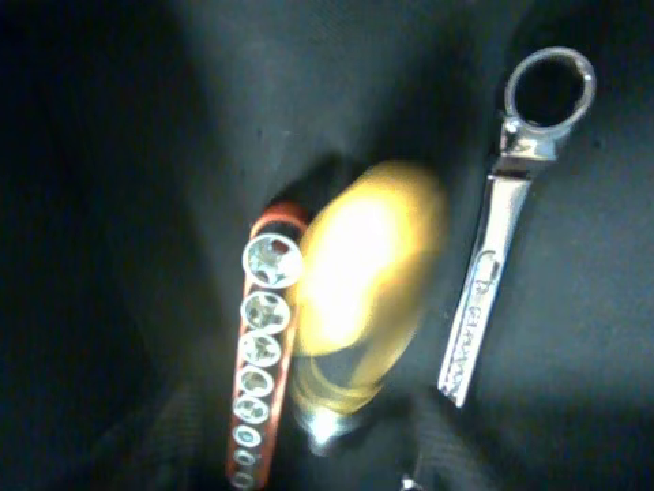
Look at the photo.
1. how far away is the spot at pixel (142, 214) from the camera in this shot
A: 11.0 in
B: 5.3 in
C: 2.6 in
B
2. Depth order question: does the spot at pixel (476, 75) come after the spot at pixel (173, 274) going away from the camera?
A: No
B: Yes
A
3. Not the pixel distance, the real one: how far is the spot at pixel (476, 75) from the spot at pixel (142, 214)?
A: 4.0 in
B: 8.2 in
A
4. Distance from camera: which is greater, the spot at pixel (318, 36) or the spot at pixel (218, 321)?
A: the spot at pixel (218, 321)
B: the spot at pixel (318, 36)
A
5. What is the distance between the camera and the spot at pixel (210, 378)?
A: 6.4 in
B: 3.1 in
A
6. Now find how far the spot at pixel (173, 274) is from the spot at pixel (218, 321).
0.9 in
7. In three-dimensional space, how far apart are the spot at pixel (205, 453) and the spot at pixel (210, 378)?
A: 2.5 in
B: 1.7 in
B
